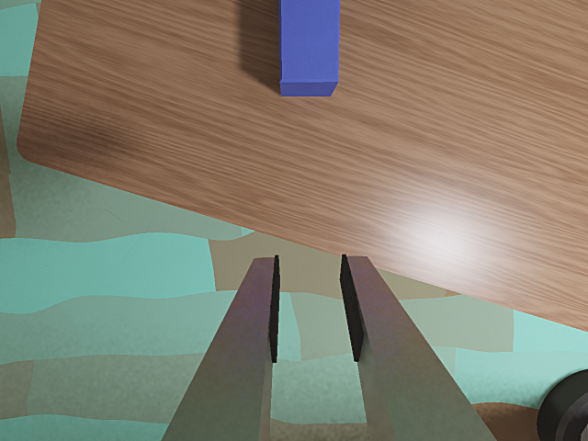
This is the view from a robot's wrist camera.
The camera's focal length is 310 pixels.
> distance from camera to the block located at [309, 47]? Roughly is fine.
171 millimetres
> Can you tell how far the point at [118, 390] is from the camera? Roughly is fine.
241 millimetres
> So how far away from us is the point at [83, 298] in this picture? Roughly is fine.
229 millimetres
